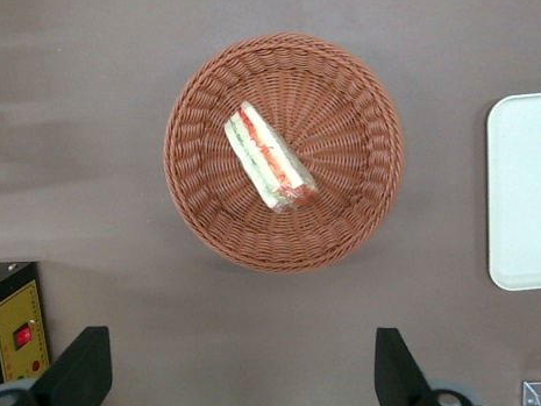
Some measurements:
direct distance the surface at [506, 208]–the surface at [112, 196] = 54.0 cm
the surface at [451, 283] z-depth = 63.0 cm
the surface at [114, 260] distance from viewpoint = 64.9 cm
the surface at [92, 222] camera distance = 63.9 cm
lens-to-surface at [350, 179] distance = 59.1 cm
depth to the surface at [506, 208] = 60.2 cm
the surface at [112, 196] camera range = 62.9 cm
